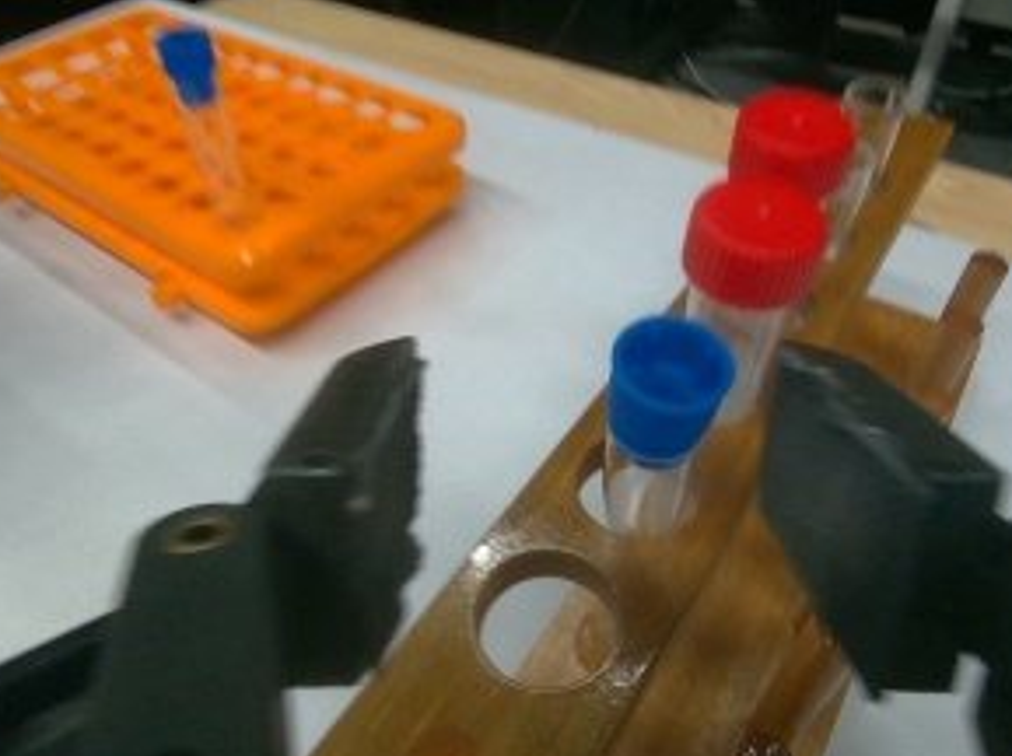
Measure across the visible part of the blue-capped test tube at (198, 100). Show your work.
Physical size: about 6.0 cm
Edge pixels: (181, 30), (226, 217)
Size in the image = sqrt((226 - 181)^2 + (217 - 30)^2) = 192 px
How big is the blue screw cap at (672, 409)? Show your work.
Physical size: about 2.1 cm
Edge pixels: (672, 316), (672, 463)
Size in the image = 463 - 316 = 147 px
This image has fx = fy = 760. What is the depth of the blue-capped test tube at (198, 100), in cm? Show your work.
Distance = focal length * physical size / size in the image = 760 * 6.0 / 192 = 23.8 cm
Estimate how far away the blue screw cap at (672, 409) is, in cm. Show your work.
Distance = focal length * physical size / size in the image = 760 * 2.1 / 147 = 10.9 cm
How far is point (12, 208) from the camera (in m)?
0.370
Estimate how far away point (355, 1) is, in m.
1.557
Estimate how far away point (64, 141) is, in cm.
32.0
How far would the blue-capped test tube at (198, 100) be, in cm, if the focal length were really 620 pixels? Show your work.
Distance = focal length * physical size / size in the image = 620 * 6.0 / 192 = 19.4 cm
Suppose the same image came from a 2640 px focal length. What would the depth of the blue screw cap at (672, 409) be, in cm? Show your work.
Distance = focal length * physical size / size in the image = 2640 * 2.1 / 147 = 37.7 cm
